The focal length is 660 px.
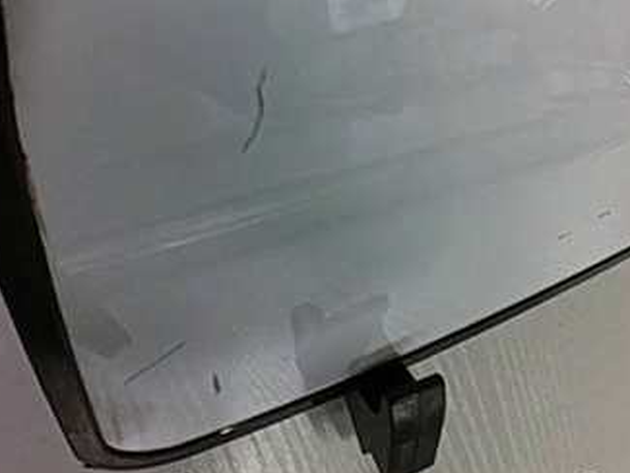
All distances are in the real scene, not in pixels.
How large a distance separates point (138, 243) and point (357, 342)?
6.1cm

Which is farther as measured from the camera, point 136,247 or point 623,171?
point 623,171

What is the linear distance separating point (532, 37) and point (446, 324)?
7.8 cm

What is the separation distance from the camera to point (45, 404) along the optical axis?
0.139 metres

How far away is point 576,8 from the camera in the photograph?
0.075 metres

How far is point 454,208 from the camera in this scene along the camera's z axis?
3.96 inches

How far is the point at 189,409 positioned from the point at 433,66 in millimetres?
73

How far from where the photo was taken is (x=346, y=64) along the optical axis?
6.5cm

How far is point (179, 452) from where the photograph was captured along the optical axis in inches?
4.81

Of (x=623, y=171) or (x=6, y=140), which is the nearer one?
(x=6, y=140)

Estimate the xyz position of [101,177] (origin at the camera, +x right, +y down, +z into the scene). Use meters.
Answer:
(-0.021, -0.005, 0.062)

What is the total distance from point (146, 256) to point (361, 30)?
3.5 cm

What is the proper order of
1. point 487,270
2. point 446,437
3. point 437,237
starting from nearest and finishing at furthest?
1. point 437,237
2. point 487,270
3. point 446,437

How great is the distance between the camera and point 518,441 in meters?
0.189

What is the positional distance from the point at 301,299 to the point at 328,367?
1.19 inches

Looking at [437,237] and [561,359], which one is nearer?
[437,237]

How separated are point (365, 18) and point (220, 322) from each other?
0.050 meters

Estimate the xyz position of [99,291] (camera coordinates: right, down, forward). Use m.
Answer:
(-0.025, 0.007, 0.075)

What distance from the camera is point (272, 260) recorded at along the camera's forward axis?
0.087 metres

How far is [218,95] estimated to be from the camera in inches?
2.40

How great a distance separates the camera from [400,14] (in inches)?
2.46

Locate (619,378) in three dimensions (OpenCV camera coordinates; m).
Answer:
(0.103, 0.051, 0.207)

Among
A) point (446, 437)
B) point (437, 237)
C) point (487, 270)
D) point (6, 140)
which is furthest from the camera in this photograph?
point (446, 437)
